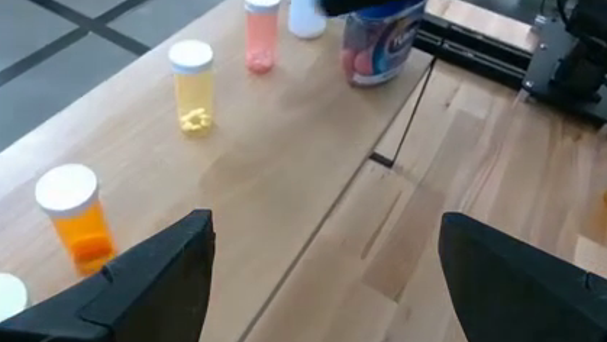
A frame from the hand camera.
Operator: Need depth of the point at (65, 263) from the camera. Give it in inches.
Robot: About 10.0 in
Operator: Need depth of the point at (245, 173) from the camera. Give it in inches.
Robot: About 12.1 in
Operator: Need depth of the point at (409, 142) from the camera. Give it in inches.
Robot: About 21.8 in
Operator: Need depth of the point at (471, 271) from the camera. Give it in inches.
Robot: About 3.7 in
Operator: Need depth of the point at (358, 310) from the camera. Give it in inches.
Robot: About 16.3 in
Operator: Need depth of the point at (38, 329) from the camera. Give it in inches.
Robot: About 2.2 in
